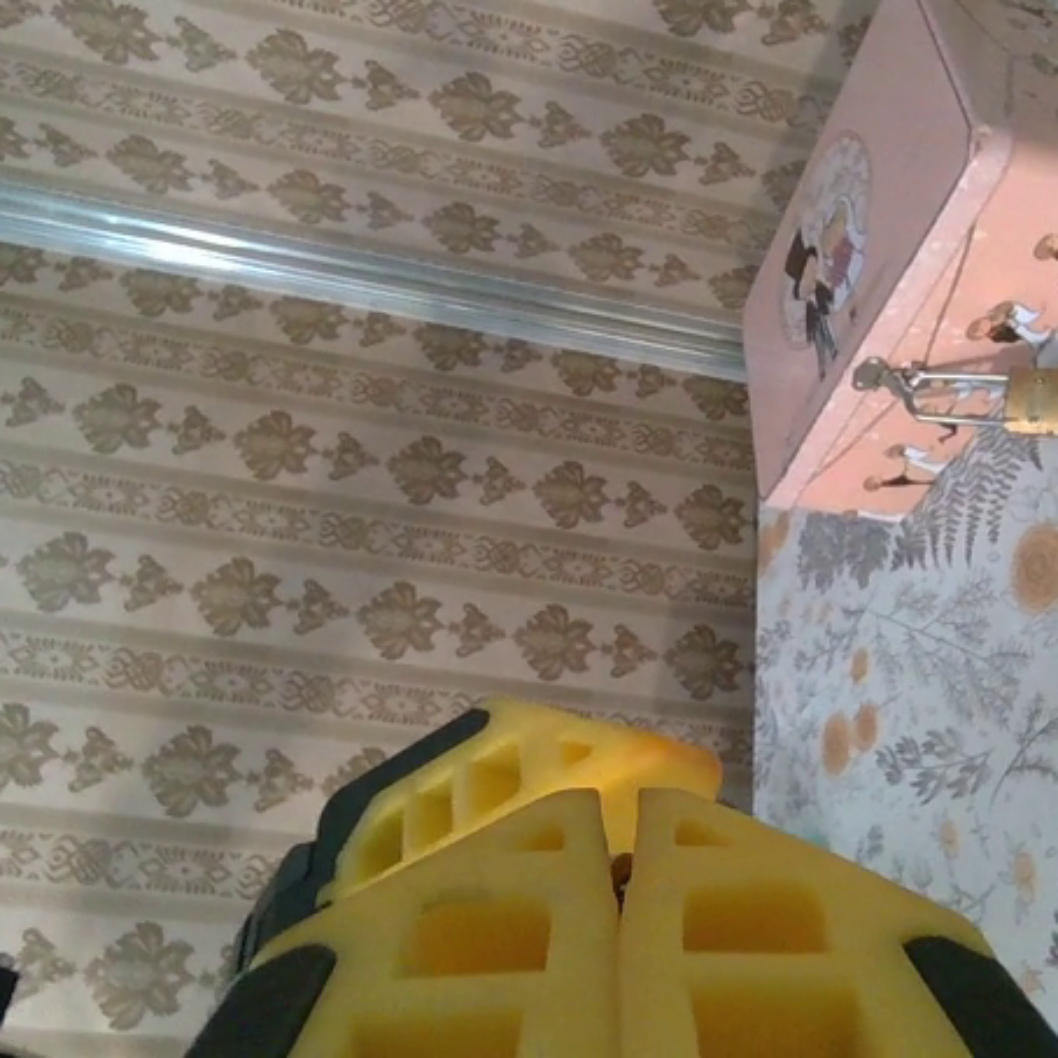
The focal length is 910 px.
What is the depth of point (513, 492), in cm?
84.4
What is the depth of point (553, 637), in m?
0.800
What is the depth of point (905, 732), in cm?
49.7
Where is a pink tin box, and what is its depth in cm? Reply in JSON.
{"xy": [977, 182], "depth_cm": 35.9}
